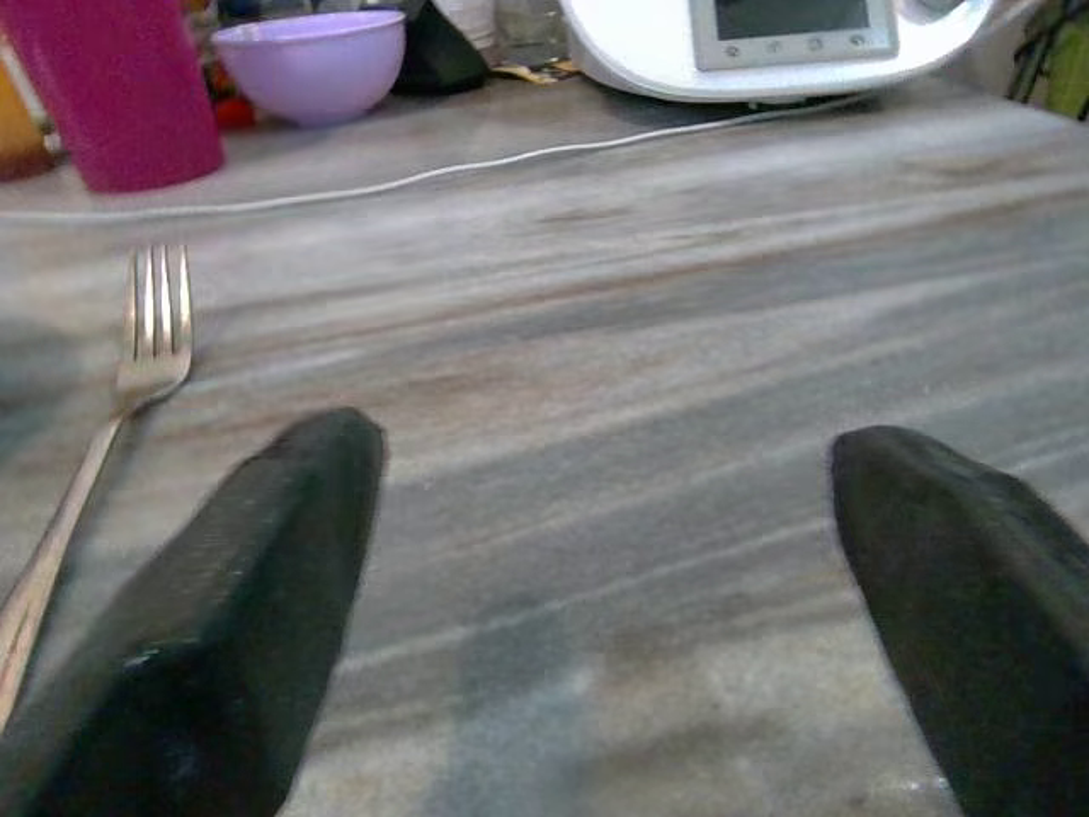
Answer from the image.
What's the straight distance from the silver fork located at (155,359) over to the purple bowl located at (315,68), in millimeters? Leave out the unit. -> 328
